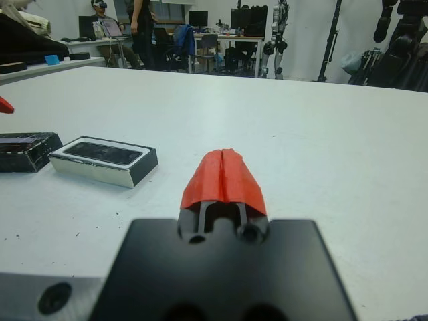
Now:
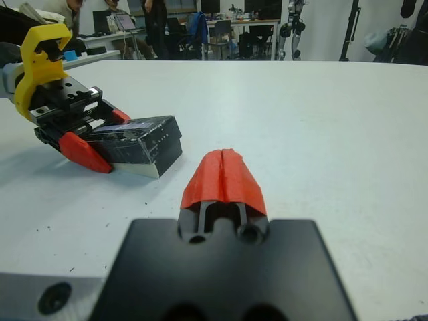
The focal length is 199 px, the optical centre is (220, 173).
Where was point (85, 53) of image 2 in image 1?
[67, 57]
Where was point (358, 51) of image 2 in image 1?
[336, 71]
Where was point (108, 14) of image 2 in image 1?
[95, 19]
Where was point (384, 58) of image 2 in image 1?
[359, 78]
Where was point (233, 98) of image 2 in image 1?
[213, 111]
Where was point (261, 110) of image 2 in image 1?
[238, 124]
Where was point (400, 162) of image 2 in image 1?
[358, 178]
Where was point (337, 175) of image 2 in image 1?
[301, 188]
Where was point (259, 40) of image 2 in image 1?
[244, 55]
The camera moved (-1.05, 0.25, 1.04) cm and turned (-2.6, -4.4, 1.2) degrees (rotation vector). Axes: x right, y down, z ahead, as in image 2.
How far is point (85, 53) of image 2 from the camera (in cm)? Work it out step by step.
In image 1: (67, 57)
Lens distortion: small
Corrected for the turn = (67, 57) rotated by (2.6, 4.4, -1.2) degrees = (84, 54)
Disparity in x = 84 - 85 = -1 px, too small to triangulate
Depth ≈ 90.2 cm
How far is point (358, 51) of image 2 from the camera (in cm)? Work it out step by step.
In image 1: (336, 71)
Lens distortion: small
Corrected for the turn = (336, 71) rotated by (2.6, 4.4, -1.2) degrees = (358, 51)
Disparity in x = 358 - 358 = 0 px, too small to triangulate
Depth ≈ 216.2 cm
